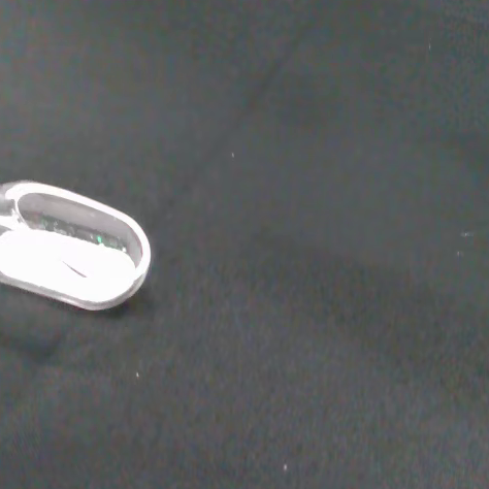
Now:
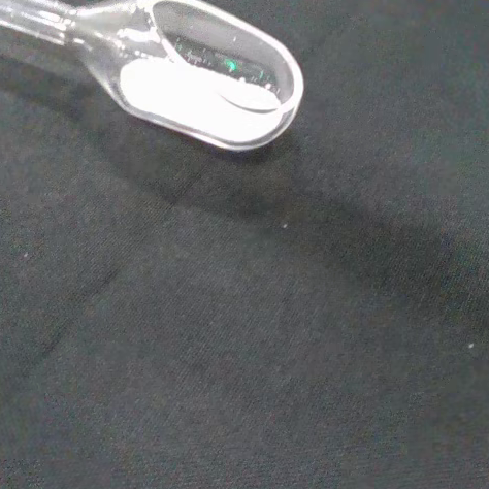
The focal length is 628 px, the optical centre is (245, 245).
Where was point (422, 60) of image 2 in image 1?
[256, 217]
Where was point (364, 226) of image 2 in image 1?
[204, 370]
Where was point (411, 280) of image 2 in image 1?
[240, 416]
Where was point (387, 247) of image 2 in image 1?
[222, 388]
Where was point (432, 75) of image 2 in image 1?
[264, 231]
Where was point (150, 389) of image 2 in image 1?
out of view
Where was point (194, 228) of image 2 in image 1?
[57, 385]
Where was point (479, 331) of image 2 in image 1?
[292, 457]
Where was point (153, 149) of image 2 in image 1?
[22, 312]
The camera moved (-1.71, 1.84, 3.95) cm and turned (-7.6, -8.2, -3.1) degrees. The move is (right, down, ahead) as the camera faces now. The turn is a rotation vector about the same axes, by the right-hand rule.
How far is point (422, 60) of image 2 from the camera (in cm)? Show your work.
Match in image 1: (256, 217)
Lens distortion: small
Corrected for the turn = (256, 217) rotated by (7.6, 8.2, 3.1) degrees = (352, 135)
Disparity in y = 135 - 60 = 75 px
Pixels from centre = 135 - 245 = -110 px
Depth = (focal length * move down - pixels from centre * move ahead) / disparity = (628 * 1.84 - (-110) * 3.95) / 75 = (1155.52 - (-434.5)) / 75 = 1590.02 / 75 = 21.2 cm
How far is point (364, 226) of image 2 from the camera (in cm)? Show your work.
Match in image 1: (204, 370)
Lens distortion: small
Corrected for the turn = (204, 370) rotated by (7.6, 8.2, 3.1) degrees = (290, 285)
Disparity in x = 290 - 364 = -74 px
Pixels from centre = 290 - 245 = 45 px
Depth = (focal length * move right - pixels from centre * move ahead) / disparity = (628 * (-1.71) - 45 * 3.95) / (-74) = (-1073.88 - 177.75) / (-74) = -1251.63 / (-74) = 16.9 cm
